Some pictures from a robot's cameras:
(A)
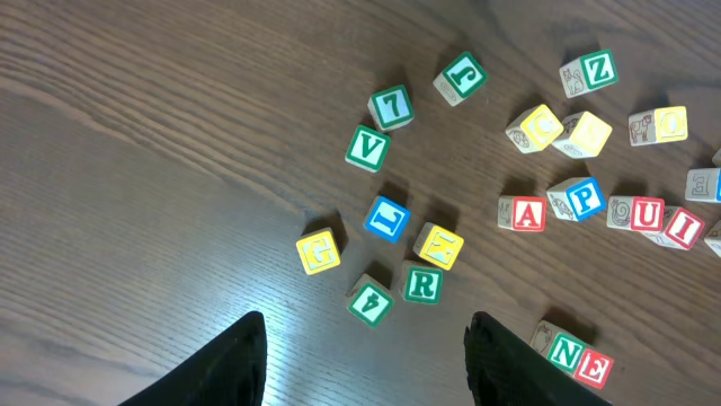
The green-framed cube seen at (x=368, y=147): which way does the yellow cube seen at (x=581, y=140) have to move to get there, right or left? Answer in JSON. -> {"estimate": "left"}
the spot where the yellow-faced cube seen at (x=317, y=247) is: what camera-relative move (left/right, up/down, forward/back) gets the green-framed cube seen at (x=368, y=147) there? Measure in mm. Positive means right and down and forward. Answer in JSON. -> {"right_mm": -43, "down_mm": 83, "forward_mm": 0}
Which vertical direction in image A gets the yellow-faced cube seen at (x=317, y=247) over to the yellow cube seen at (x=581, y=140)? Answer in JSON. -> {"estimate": "up"}
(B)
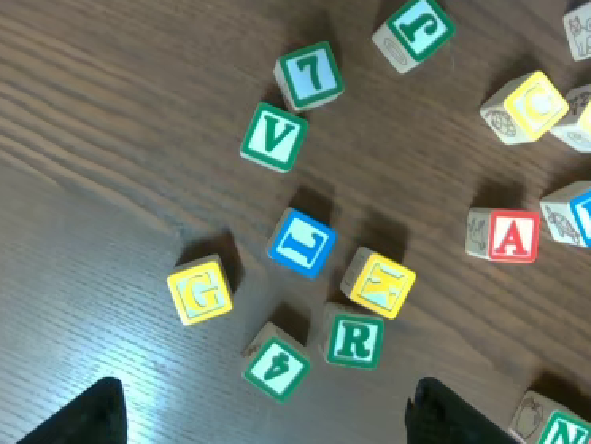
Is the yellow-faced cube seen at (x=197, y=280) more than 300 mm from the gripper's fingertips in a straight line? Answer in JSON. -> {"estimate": false}
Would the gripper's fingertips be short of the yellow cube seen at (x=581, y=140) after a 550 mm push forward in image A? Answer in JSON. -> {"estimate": false}
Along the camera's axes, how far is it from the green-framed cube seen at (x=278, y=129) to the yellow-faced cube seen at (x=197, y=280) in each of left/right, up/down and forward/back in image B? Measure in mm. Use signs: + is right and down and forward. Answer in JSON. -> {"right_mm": -45, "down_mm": 84, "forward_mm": 4}
